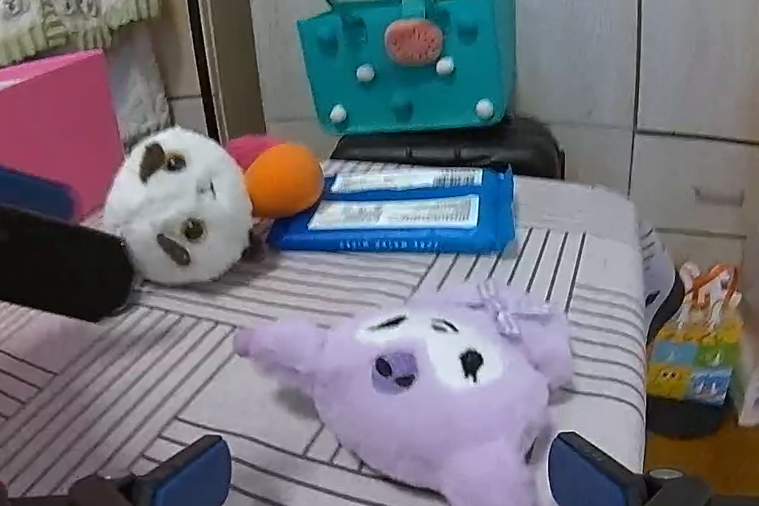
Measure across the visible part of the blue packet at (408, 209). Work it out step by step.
True size ≈ 11.5 cm
Edges: (310, 208), (512, 211)
Size in pixels = √((512 - 310)² + (211 - 208)²) = 202 px
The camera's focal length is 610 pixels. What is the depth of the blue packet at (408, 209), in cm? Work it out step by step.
Distance from the camera = focal length · true size / size in pixels = 610 · 11.5 / 202 = 34.7 cm
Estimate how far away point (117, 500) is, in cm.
8.0
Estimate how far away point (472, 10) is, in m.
0.794
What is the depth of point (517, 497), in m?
0.151
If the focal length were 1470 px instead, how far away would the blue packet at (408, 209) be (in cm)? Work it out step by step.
Distance from the camera = focal length · true size / size in pixels = 1470 · 11.5 / 202 = 83.7 cm
